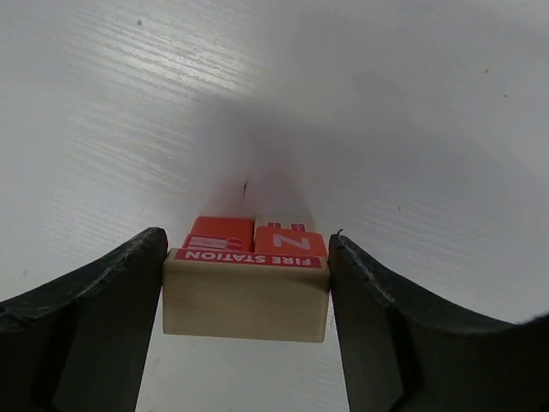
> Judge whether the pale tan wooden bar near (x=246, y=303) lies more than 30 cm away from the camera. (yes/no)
no
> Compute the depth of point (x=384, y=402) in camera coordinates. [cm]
roughly 8 cm
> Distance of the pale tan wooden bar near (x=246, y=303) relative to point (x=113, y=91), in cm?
roughly 12 cm
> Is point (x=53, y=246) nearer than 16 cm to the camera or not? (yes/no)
no
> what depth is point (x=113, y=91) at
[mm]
roughly 191 mm
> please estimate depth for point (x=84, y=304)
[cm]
roughly 8 cm
